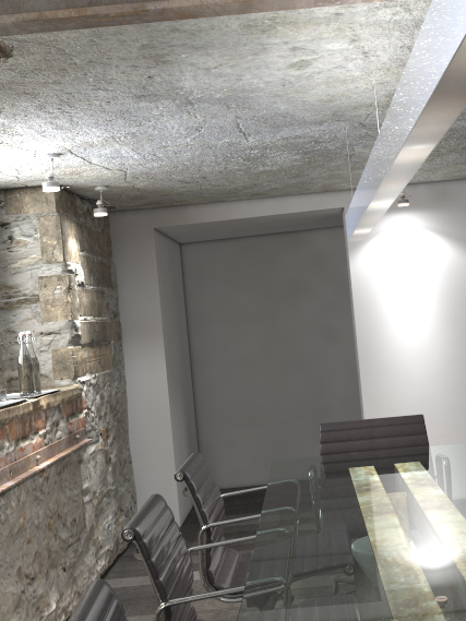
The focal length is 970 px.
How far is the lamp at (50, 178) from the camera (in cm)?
432.8
